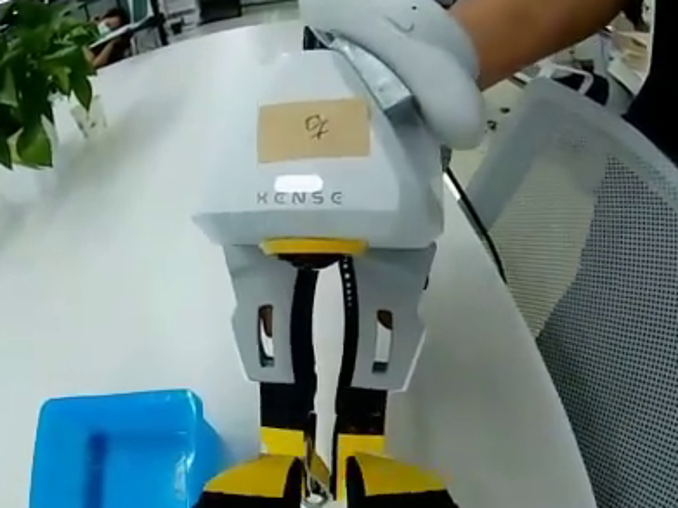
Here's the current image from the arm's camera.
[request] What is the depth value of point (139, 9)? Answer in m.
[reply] 1.288 m
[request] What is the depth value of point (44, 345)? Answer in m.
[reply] 0.258 m
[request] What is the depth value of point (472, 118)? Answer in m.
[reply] 0.080 m
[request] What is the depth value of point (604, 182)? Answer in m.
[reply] 0.244 m
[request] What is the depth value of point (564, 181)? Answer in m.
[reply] 0.280 m
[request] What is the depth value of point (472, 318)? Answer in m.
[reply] 0.269 m
